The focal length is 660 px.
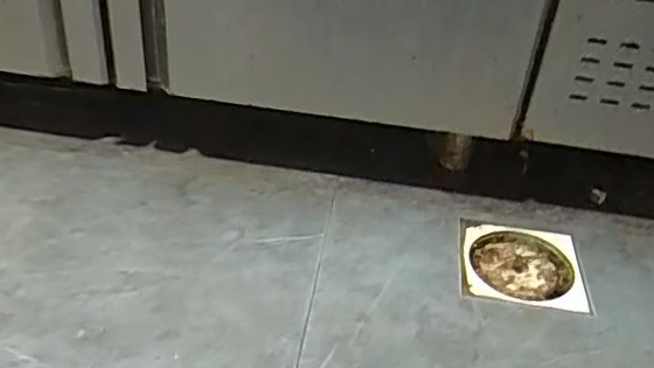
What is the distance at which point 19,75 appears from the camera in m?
1.18

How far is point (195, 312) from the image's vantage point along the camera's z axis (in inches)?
37.80

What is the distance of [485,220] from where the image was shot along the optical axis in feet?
3.98

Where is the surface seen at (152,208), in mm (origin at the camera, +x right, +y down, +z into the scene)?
(-308, 43, 1175)

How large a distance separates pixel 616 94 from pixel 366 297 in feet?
1.66

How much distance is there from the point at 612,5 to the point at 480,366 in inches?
21.62

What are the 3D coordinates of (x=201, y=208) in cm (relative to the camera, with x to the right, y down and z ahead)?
(-21.9, 4.3, 116.1)

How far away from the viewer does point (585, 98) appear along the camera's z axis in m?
1.05

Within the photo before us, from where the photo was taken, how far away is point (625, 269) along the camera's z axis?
1.10m

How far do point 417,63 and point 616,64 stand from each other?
31.0 cm

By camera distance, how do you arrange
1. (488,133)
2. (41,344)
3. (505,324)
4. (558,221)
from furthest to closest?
1. (558,221)
2. (488,133)
3. (505,324)
4. (41,344)

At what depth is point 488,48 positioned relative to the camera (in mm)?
1076

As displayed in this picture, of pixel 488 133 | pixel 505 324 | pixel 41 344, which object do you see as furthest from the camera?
pixel 488 133

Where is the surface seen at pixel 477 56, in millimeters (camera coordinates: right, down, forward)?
(244, -207, 1080)

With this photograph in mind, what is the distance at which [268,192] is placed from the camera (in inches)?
47.41

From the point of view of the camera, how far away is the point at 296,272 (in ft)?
3.40

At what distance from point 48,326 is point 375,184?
0.63 meters

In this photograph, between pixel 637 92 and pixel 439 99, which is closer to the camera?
pixel 637 92

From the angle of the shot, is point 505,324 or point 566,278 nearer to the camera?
point 505,324

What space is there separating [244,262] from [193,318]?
14.2 cm

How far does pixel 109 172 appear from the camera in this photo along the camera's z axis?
123.6 centimetres

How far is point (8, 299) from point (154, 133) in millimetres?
427
